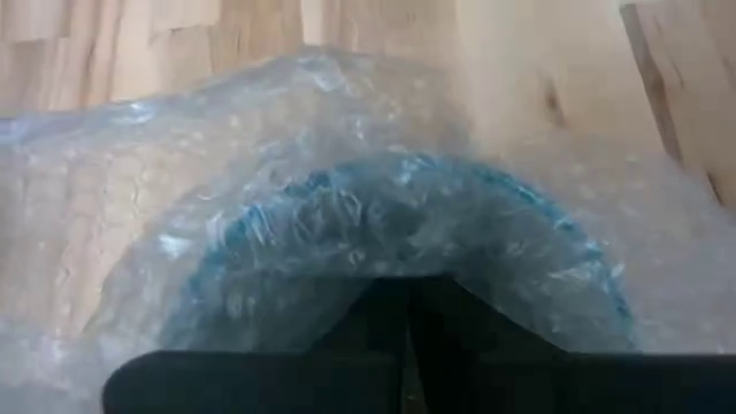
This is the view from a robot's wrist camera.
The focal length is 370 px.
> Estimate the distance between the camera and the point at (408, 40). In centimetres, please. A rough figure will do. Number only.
21
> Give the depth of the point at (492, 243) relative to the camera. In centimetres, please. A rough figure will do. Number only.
10
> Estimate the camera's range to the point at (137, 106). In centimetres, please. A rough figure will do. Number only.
19
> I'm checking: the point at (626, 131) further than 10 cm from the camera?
yep
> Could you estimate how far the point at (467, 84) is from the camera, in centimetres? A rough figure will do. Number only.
20
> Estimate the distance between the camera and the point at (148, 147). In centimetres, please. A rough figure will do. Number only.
19
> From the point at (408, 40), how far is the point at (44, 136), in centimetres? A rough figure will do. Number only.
20
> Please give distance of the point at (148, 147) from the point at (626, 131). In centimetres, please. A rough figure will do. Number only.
25
